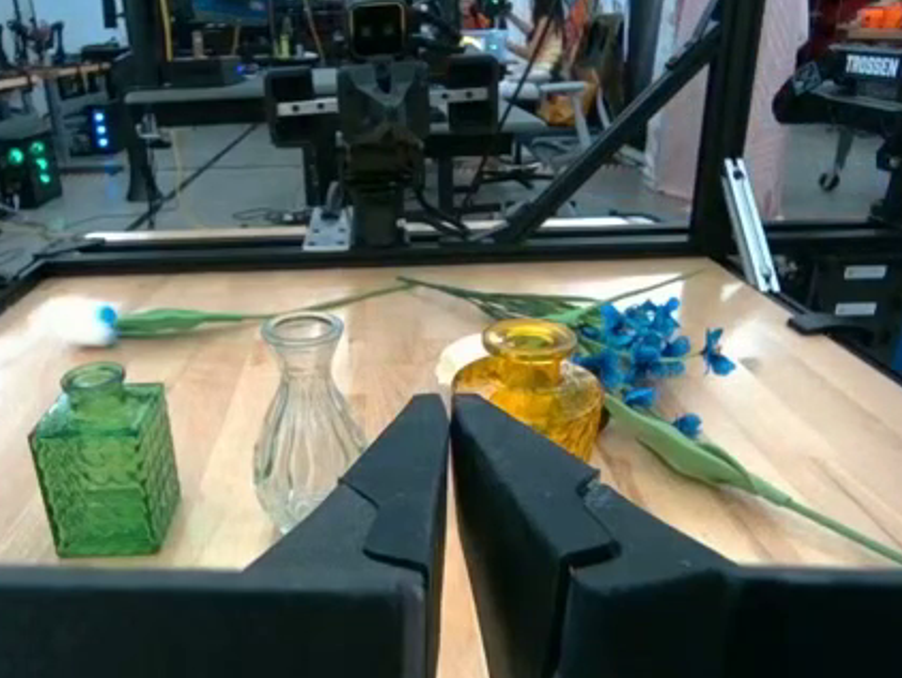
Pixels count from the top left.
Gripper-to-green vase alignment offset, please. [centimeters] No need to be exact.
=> Shift it 14 centimeters left and 10 centimeters down.
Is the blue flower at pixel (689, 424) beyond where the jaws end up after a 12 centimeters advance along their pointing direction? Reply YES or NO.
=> YES
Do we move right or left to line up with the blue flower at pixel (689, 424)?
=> I'm going with right.
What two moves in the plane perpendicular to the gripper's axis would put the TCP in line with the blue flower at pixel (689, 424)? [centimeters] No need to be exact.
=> Move the gripper 17 centimeters right and 15 centimeters down.
